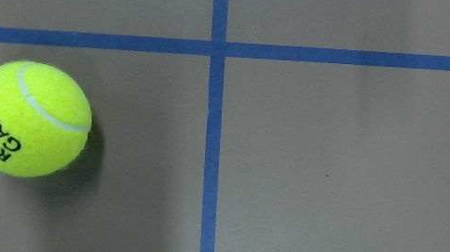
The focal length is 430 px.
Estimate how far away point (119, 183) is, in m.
0.300
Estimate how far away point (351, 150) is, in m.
0.307
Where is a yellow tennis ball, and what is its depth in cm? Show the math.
Location: (33, 114)
Endpoints: (32, 62), (32, 176)
Size in the image = 176 − 62 = 114 px
True size ≈ 6.6 cm
Depth = focal length × true size / size in the image = 430 × 6.6 / 114 = 24.9 cm
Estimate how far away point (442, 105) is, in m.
0.308
